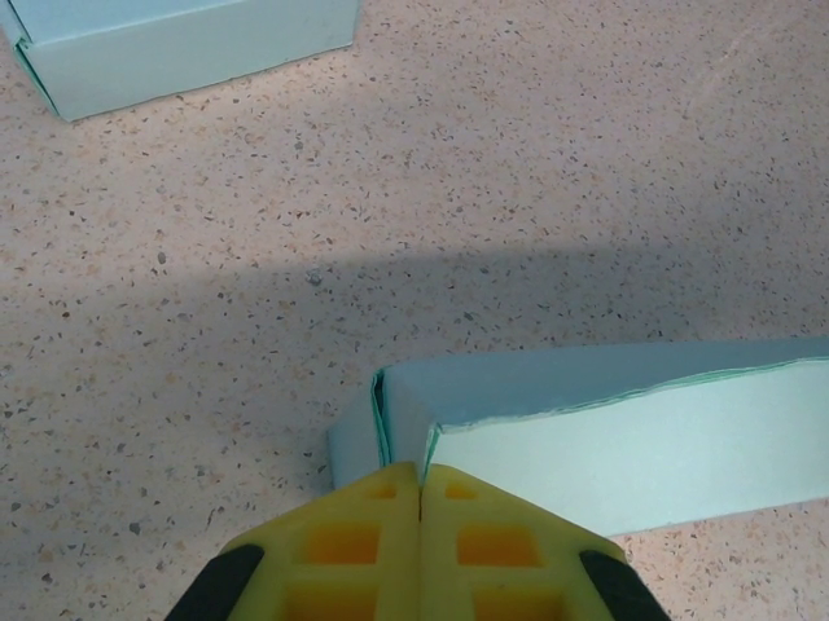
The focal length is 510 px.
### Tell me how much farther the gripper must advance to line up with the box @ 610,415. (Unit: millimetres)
Counting only the direction the gripper points, the box @ 610,415 is ahead of the jaw tips by 19 millimetres.

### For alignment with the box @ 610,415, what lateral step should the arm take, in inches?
Measured left/right from the fingertips, the box @ 610,415 sits 1.6 inches right.

